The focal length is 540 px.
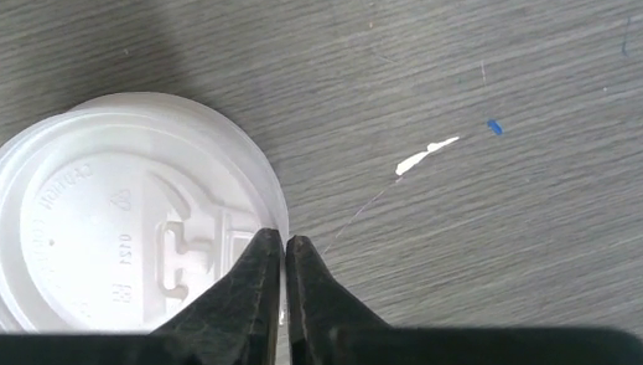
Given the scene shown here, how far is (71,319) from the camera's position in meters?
0.16

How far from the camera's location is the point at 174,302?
16.1 cm

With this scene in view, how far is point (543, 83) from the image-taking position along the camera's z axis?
204 mm

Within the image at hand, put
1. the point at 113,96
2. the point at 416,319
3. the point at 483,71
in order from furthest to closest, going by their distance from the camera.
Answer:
1. the point at 416,319
2. the point at 483,71
3. the point at 113,96

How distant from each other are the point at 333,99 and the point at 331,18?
28 millimetres

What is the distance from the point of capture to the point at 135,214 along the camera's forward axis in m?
0.15

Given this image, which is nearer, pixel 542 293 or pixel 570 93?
pixel 570 93

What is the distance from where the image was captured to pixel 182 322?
0.09m

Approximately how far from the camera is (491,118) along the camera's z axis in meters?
0.21

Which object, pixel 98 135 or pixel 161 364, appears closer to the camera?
pixel 161 364

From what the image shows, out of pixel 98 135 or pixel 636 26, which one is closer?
pixel 98 135

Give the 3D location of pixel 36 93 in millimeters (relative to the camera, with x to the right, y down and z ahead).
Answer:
(-95, -29, 172)

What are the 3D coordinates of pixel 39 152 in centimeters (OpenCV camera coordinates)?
(-7.9, -0.8, 14.5)

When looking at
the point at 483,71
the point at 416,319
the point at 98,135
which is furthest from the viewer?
the point at 416,319

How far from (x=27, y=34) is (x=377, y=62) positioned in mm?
116

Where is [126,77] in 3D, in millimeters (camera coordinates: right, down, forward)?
(-65, -35, 175)

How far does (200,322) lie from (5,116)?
0.431 ft

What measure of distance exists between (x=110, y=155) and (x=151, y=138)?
1.3 cm

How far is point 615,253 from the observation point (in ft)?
0.80

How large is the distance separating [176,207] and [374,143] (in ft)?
0.27

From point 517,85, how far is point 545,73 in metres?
0.01

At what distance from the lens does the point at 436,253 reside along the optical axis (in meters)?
0.23

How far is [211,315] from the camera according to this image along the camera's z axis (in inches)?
3.47
